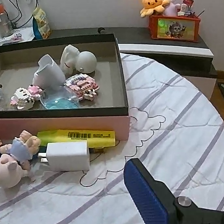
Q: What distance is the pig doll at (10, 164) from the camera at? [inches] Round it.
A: It's about 8 inches away.
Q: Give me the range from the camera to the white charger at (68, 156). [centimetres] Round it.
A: The camera is 22 centimetres from the white charger at (68, 156).
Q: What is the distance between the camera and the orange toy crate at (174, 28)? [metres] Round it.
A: Around 1.15 metres.
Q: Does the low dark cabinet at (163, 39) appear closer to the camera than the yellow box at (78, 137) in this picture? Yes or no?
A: no
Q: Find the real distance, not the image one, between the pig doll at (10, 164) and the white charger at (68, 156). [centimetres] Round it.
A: Straight line: 7 centimetres.
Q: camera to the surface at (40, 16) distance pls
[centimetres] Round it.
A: The camera is 120 centimetres from the surface at (40, 16).
